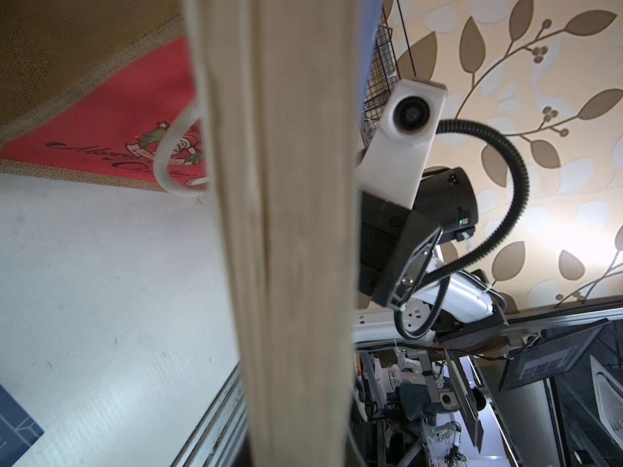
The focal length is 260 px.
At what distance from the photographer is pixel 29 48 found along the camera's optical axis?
209 mm

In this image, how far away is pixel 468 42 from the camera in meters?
0.63

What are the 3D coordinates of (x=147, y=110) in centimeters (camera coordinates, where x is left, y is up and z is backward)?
(14.7, 10.3, -22.5)

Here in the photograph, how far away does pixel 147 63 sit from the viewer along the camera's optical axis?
0.581 ft

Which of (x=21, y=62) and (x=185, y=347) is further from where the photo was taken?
(x=185, y=347)

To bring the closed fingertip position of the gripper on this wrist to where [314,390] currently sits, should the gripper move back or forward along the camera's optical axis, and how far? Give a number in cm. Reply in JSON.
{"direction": "back", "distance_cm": 4.2}

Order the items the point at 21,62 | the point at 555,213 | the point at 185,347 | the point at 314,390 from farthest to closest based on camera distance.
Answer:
the point at 555,213, the point at 185,347, the point at 21,62, the point at 314,390

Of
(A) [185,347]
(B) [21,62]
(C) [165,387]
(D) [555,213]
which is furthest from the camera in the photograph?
(D) [555,213]

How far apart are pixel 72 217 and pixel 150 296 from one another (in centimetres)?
12.6

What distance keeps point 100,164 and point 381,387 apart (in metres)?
1.48

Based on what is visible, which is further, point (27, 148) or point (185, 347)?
point (185, 347)

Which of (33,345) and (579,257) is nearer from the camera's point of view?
(33,345)

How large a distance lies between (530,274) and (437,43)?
1.981 feet

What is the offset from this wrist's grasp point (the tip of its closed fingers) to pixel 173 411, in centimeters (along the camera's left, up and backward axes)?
(17.7, -16.8, -23.7)

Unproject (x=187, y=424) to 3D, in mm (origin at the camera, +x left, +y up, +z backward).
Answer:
(170, -244, -345)

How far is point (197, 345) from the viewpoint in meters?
0.39

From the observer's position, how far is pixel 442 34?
632 mm

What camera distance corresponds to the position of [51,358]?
0.23m

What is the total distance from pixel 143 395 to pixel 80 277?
150 mm

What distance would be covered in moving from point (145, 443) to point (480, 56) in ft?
2.99

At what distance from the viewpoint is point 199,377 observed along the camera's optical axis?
38.4 cm

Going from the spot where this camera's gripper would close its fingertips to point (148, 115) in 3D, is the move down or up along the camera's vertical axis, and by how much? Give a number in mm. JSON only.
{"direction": "up", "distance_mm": 152}

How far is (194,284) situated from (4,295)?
0.22m

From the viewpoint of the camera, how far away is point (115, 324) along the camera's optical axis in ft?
0.95

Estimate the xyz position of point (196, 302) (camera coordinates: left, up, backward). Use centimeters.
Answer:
(18.8, -10.5, -41.4)

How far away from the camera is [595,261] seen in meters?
0.68

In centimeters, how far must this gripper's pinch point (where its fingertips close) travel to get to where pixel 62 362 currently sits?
28.5
